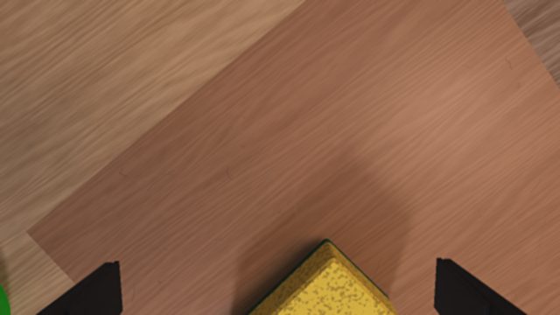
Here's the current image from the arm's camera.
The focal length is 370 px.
**In the image from the wrist camera, what shift lines the gripper up on point 123,302?**
The sideways and vertical offset from the gripper's axis to point 123,302 is 4 inches left and 3 inches down.

**I want to know the distance between the gripper fingertips and point 431,201.**
From the end effector fingertips to point 431,201 it is 7 inches.

**Relative to my fingertips, how far to the side is point 535,269?**
The side-to-side move that centers the gripper on point 535,269 is 7 inches right.

**How far should I advance the hand so its fingertips are level with point 123,302?**
Moving straight along its axis, the tool tip reaches the level of point 123,302 after 5 inches.

**Where along the depth axis is point 535,269, counting from the camera?**
The z-distance from the camera to point 535,269 is 11 inches.

